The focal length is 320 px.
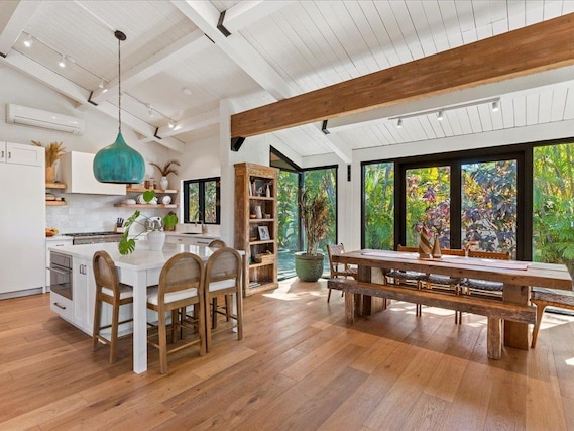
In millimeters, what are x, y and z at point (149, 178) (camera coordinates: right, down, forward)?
(-2901, -791, 6781)

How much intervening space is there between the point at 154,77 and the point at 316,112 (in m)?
2.68

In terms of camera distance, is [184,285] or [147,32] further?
[147,32]

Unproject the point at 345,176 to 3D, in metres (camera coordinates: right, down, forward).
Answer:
(1.12, -0.75, 6.06)

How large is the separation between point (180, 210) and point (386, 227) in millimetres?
4318

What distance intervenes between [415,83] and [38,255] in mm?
5621

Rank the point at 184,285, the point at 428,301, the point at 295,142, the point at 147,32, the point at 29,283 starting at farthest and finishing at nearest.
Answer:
the point at 295,142 > the point at 29,283 > the point at 147,32 > the point at 428,301 > the point at 184,285

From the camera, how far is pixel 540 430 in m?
1.82

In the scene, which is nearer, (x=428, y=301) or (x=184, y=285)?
(x=184, y=285)

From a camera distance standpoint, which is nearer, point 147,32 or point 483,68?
point 483,68

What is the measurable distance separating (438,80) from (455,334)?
253cm

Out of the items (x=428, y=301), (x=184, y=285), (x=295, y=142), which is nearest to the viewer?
(x=184, y=285)

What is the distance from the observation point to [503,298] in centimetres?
292

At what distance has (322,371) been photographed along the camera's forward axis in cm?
250

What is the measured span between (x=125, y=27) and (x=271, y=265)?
152 inches

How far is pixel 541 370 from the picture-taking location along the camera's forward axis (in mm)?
2521

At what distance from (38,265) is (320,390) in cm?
479

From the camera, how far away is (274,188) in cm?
545

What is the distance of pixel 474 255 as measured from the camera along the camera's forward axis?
12.8 feet

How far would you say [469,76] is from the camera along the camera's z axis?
9.10 feet

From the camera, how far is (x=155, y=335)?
8.88ft

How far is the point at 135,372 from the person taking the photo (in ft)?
8.15

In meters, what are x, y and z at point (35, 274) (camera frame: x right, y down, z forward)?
(-3.78, 0.88, 4.84)
